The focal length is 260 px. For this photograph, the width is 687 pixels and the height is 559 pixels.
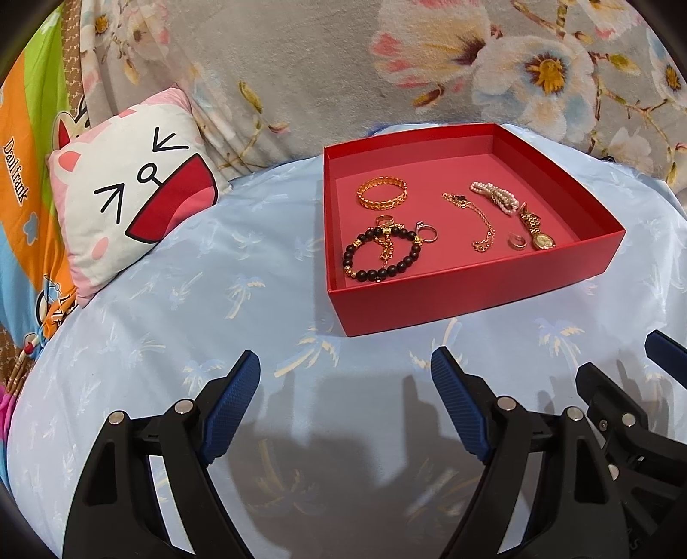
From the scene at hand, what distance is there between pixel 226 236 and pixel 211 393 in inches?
10.77

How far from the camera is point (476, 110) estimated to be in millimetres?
307

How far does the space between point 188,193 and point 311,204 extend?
0.240 m

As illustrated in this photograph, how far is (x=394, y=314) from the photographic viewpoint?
0.159m

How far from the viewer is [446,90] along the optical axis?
0.295 m

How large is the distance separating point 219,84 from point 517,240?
0.523m

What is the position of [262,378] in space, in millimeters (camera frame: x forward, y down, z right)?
(162, 66, -55)

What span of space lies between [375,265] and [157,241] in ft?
1.248

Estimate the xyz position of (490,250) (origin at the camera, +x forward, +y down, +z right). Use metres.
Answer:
(0.201, -0.025, 0.125)

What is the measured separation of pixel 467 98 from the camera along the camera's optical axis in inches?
11.64

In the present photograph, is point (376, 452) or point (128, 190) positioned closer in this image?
point (376, 452)

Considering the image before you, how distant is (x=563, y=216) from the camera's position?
19.8cm

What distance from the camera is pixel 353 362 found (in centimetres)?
16.1

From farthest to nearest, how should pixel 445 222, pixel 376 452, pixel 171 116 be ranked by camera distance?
pixel 171 116 > pixel 445 222 > pixel 376 452

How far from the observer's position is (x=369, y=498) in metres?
0.096

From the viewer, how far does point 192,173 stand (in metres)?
0.380

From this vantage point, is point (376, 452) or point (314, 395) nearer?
point (376, 452)
